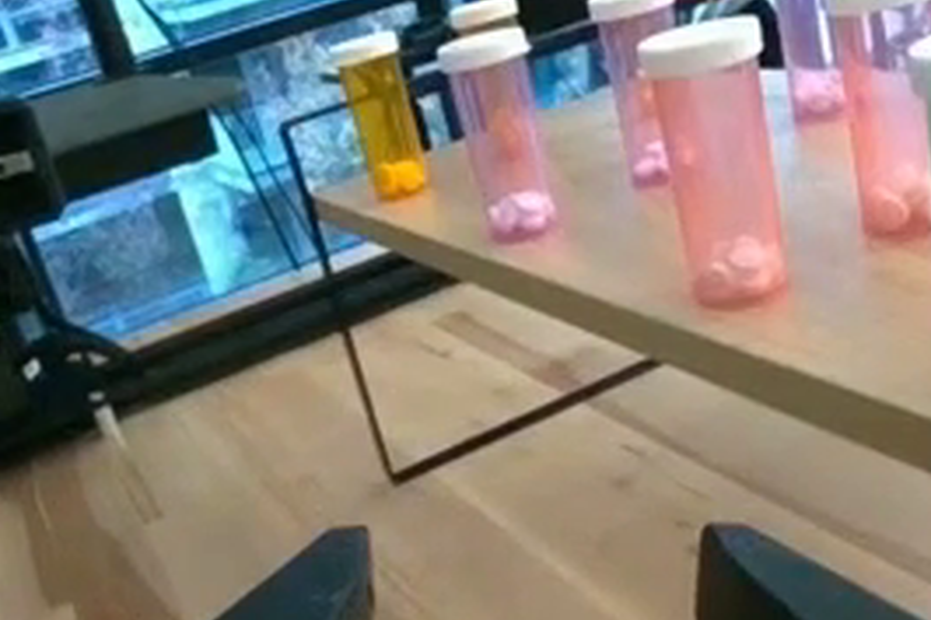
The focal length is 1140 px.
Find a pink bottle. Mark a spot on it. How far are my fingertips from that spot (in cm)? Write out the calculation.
Where the fingertips would meet: pixel (556, 570), depth ≈ 10.9 cm
Pink bottle: pixel (698, 61), depth ≈ 23.7 cm
Ahead = object depth − fingertip depth = 23.7 − 10.9 = 12.8 cm
Right of the fingertips ≈ 4.2 cm
Down from the fingertips ≈ -8.5 cm
Total distance = √(ahead² + right² + down²) = √(12.8² + 4.2² + (-8.5)²) = 15.9 cm
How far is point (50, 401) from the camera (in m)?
0.72
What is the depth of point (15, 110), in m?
0.56
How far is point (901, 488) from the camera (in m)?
0.44
